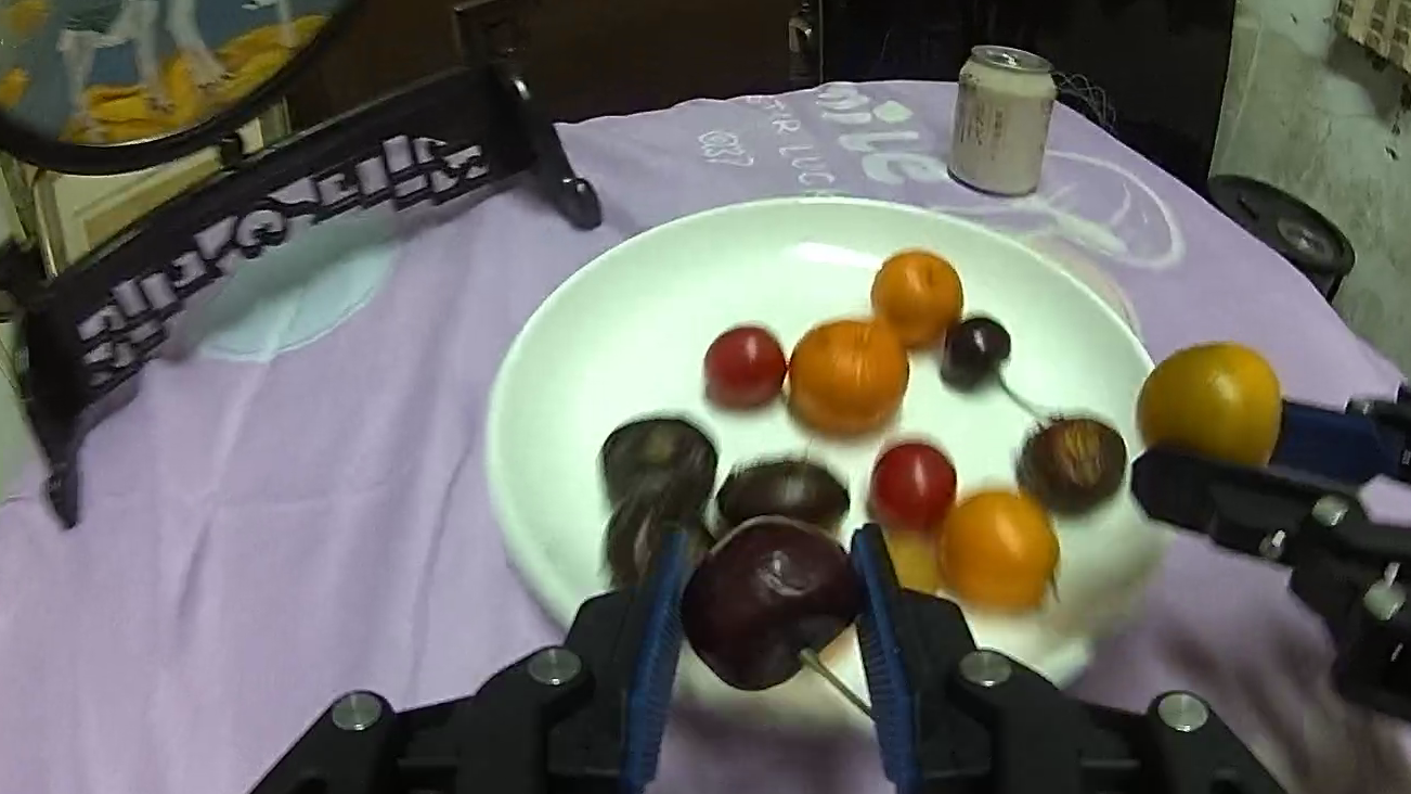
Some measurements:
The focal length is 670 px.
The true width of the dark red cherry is 3.1 cm.
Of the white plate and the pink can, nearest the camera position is the white plate.
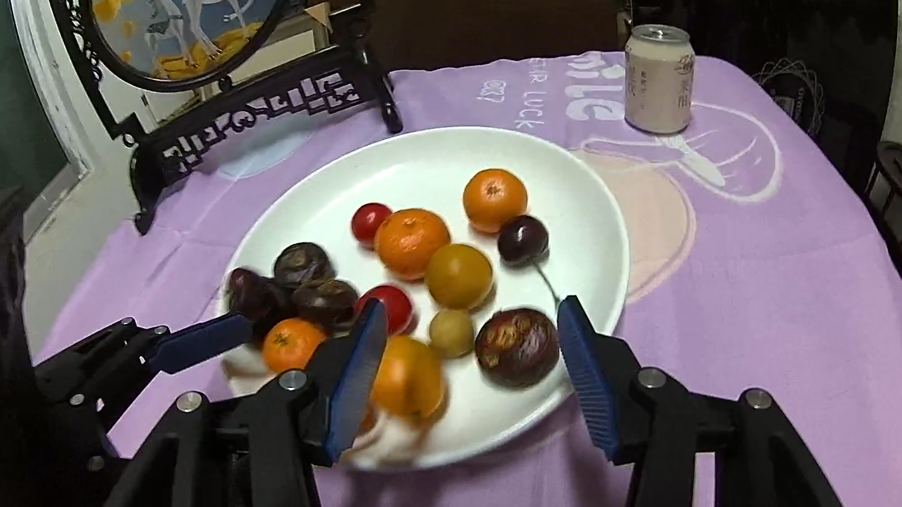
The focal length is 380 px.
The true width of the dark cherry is 3.1 cm.
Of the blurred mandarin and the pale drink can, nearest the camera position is the blurred mandarin.
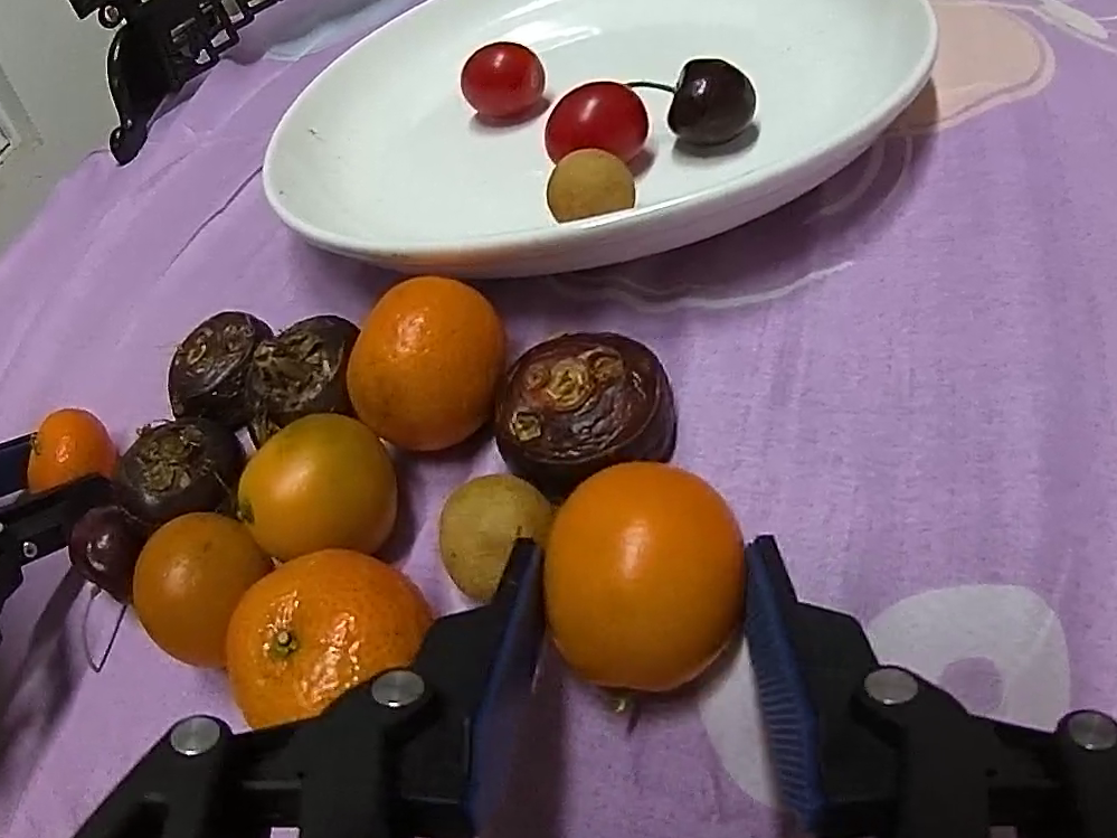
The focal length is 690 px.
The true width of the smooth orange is 3.4 cm.
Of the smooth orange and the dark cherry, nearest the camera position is the smooth orange.
